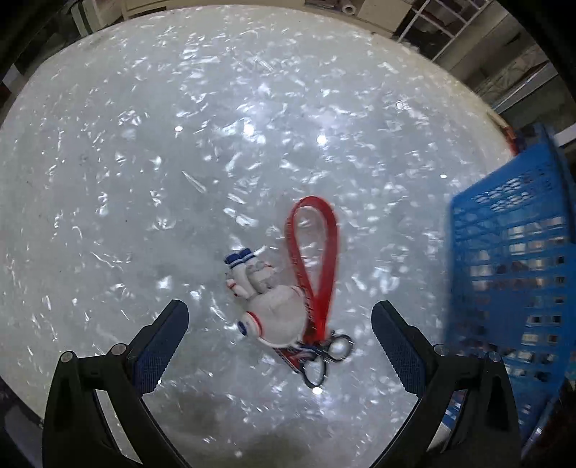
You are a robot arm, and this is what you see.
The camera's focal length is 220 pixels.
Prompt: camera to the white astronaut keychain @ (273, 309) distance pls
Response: About 98 millimeters from the camera.

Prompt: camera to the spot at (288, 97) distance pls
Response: About 154 millimeters from the camera.

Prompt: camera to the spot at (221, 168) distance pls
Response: About 136 millimeters from the camera.

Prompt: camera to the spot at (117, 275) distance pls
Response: About 114 millimeters from the camera.

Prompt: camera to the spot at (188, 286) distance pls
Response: About 122 millimeters from the camera.

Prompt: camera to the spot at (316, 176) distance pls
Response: About 146 millimeters from the camera.

